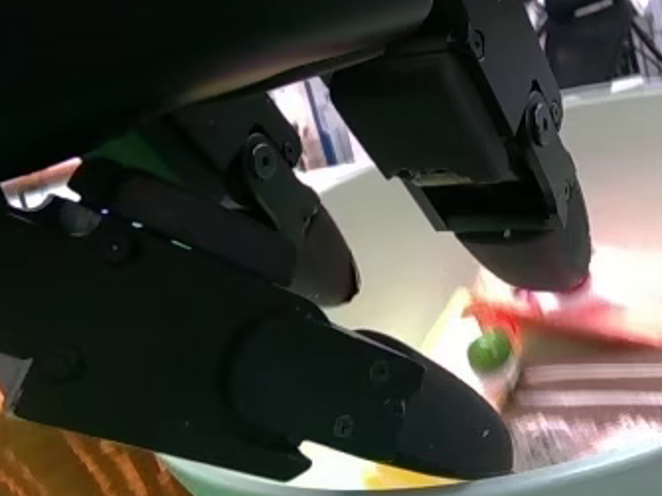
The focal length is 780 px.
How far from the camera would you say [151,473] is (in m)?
0.301

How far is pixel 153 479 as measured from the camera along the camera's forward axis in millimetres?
301

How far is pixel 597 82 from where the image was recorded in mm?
2138

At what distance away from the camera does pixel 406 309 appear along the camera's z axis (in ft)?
1.030

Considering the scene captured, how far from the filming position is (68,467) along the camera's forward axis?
27.6cm

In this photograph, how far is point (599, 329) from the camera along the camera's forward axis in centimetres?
21.9

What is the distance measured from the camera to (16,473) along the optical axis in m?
0.267

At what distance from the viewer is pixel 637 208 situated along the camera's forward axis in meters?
0.259
